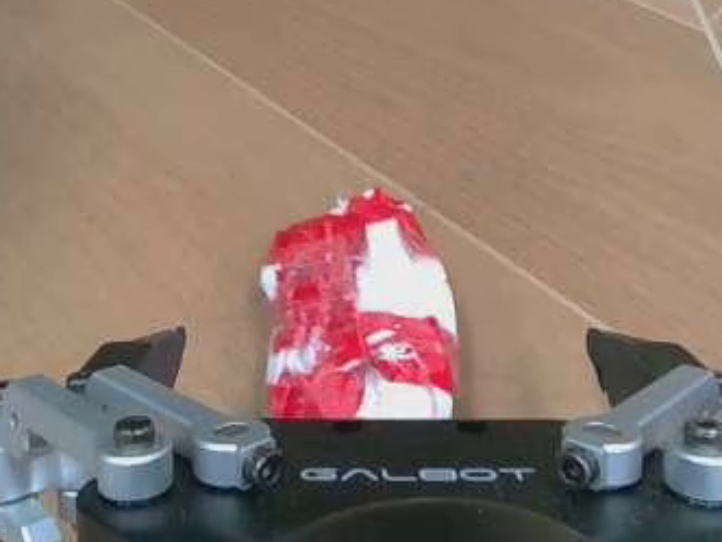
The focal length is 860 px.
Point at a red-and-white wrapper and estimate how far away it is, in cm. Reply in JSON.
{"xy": [362, 303], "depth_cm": 24.2}
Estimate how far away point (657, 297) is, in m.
0.258
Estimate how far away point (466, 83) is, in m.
0.335
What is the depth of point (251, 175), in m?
0.315
